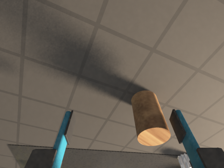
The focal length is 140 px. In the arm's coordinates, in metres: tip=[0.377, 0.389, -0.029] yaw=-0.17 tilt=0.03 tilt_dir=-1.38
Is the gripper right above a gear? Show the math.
Gear: at (184, 161)
Going straight down, the gripper lands at: (120, 92)
Error right in the image ~ 0.102 m
Error up in the image ~ -0.137 m
Image right, in the arm's axes = (cos(yaw), sin(yaw)) = (cos(-0.17), sin(-0.17)) = (0.986, -0.169)
Image up, in the arm's axes = (-sin(yaw), cos(yaw)) = (0.169, 0.986)
Move = error right * image right + error up * image up = 0.102 * (0.986, -0.169) + (-0.137) * (0.169, 0.986) = (0.077, -0.152) m
Goal = tip + move = (0.377, 0.389) + (0.077, -0.152) = (0.454, 0.237) m
Length of the move = sqrt(0.077**2 + (-0.152)**2) = 0.170 m
Lined up (within 0.02 m)? 0.170 >= 0.02, so no
